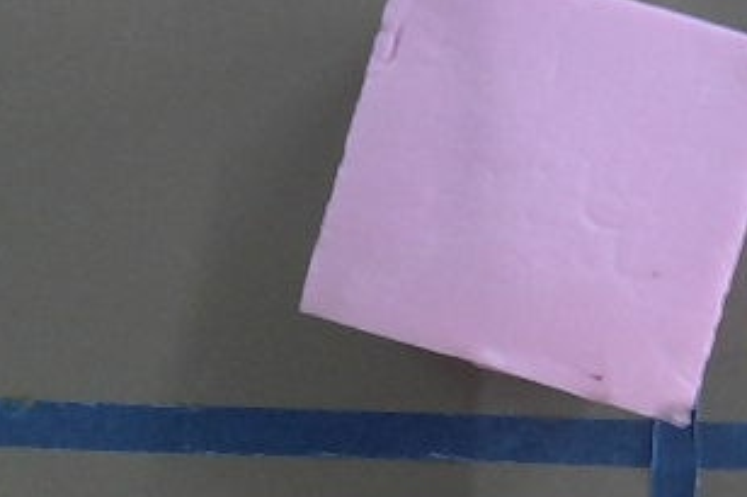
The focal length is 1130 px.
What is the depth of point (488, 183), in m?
0.170
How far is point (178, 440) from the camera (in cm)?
22.9
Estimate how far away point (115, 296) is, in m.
0.228
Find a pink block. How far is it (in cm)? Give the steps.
Location: (551, 175)
Edges: (353, 121), (741, 238)
Apparent span = sqrt((741 - 353)**2 + (238 - 121)**2) = 405 px
Physical span ~ 6.1 cm
Depth = focal length * physical span / apparent span = 1130 * 6.1 / 405 = 17.0 cm
